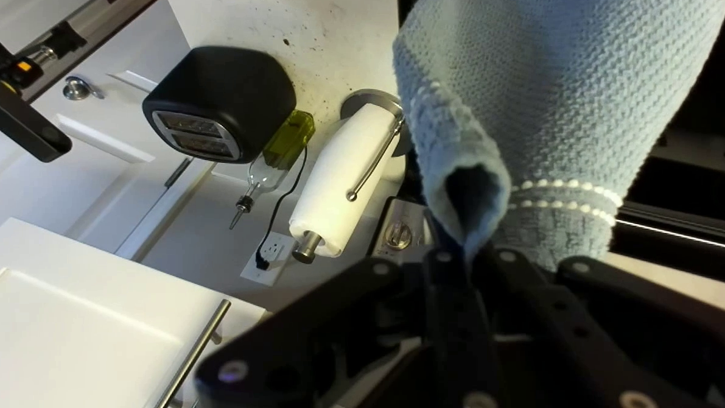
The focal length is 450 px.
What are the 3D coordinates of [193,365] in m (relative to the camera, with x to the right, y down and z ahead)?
(-0.180, 0.173, 0.482)

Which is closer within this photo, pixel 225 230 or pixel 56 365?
pixel 56 365

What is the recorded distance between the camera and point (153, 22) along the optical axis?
4.666 feet

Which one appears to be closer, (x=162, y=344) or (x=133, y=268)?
(x=162, y=344)

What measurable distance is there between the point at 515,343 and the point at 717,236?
0.889m

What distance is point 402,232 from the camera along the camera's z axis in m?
0.841

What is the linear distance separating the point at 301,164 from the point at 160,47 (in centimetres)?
70.3

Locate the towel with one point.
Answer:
(565, 91)

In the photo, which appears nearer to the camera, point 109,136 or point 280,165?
point 280,165

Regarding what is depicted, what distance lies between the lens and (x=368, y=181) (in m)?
0.788

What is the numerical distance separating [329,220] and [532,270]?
0.621m

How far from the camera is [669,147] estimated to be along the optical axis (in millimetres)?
882

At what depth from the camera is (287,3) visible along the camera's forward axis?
30.29 inches

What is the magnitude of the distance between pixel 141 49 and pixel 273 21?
2.432 ft

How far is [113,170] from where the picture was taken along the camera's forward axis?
1.139 metres

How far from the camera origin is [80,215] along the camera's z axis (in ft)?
3.492

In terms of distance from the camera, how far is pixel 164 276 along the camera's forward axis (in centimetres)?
58.4

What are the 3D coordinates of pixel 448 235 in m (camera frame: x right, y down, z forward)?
(0.027, 0.010, 0.140)
